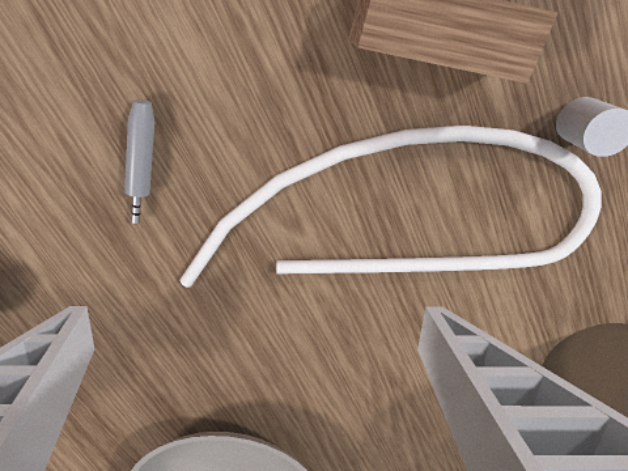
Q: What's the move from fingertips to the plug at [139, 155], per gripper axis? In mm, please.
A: 44 left, then 24 up, then 76 forward
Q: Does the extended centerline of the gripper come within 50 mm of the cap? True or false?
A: false
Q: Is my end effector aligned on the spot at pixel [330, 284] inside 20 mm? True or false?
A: false
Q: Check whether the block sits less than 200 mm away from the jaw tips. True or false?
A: true
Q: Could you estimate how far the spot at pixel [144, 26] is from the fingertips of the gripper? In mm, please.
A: 116
